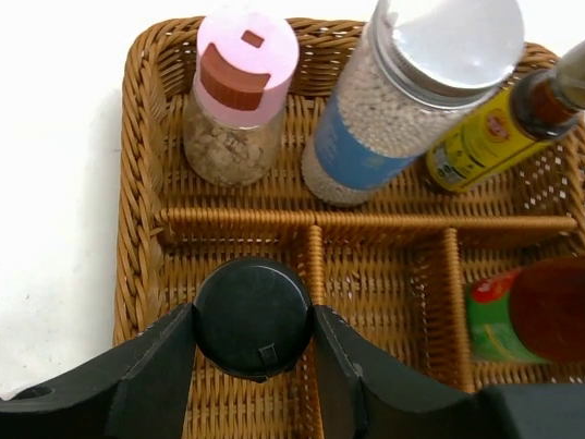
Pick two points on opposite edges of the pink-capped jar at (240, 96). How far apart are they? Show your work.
Physical size ≈ 4.6 cm
Edge pixels: (193, 89), (284, 104)
Apparent size = √((284 - 193)² + (104 - 89)²) = 92 px
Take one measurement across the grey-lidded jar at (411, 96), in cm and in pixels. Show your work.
Physical size ≈ 5.6 cm
Edge pixels: (347, 63), (459, 120)
Apparent size = √((459 - 347)² + (120 - 63)²) = 126 px
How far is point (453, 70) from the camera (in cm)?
15.5
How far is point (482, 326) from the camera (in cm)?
23.5
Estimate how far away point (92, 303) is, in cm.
27.2
